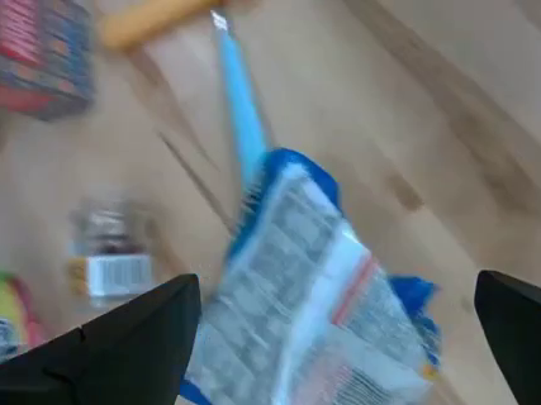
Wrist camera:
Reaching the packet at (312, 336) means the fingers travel 10 mm left, 31 mm down and 26 mm forward.
